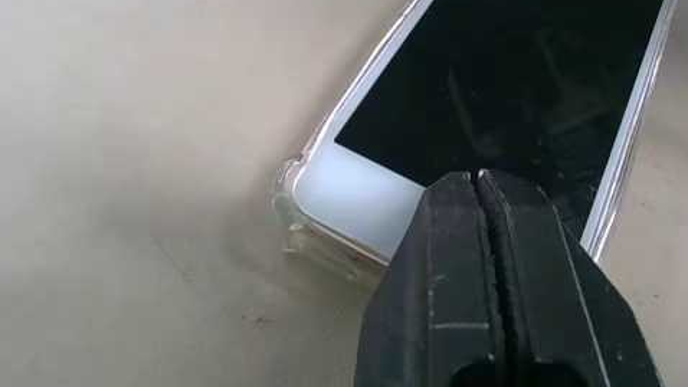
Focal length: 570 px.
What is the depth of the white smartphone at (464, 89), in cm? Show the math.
Real size ≈ 6.2 cm
Edges: (368, 61), (633, 138)
Size in pixels = √((633 − 368)² + (138 − 61)²) = 276 px
Distance from the camera = focal length × real size ÷ size in pixels = 570 × 6.2 ÷ 276 = 12.8 cm
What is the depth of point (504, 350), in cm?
6.0
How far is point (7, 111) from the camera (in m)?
0.11
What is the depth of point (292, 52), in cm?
12.5
